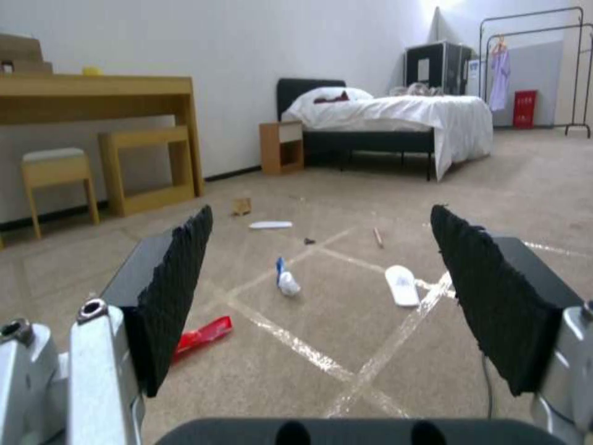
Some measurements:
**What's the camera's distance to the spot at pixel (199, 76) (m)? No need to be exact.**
3.1 metres

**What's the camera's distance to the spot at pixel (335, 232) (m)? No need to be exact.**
1.7 metres

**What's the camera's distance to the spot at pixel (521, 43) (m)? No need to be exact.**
5.5 metres

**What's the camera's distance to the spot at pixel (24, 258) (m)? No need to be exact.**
1.7 metres

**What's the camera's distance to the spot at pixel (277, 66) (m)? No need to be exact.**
3.7 metres

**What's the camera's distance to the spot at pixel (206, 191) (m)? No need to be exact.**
2.9 metres

